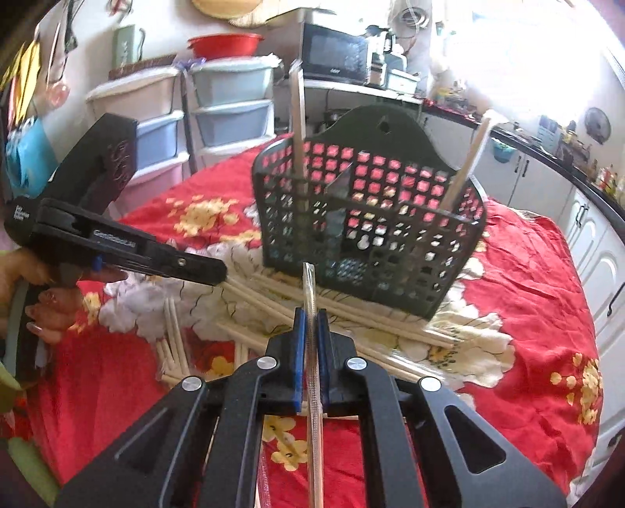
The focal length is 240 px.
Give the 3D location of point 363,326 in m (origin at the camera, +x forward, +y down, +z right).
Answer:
(0.188, 0.056, 0.044)

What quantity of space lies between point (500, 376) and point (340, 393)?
0.585 ft

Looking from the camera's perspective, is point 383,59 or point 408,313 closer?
point 408,313

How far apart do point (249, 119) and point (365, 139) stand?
77.0cm

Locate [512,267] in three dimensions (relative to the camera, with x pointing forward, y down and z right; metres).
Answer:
(0.245, 0.013, 0.282)

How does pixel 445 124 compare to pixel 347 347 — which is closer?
pixel 347 347

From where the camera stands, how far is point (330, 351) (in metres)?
0.085

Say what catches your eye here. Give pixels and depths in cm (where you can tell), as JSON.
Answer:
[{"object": "red cloth", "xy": [527, 313]}, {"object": "basket", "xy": [363, 218], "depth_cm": 16.5}, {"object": "microwave", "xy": [336, 50]}, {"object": "clear-wrapped stick", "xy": [312, 375]}]

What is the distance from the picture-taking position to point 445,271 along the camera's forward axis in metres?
0.161

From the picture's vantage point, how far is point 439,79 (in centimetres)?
145.1

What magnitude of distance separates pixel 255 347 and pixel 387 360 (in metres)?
0.099

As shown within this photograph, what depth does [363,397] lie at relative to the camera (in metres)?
0.065

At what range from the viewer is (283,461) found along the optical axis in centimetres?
10.8

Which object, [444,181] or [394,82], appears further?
[394,82]

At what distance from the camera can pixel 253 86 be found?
0.691m

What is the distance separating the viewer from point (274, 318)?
0.189m

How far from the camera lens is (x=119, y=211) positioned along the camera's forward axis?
646 millimetres

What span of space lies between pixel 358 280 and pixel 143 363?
0.194 m
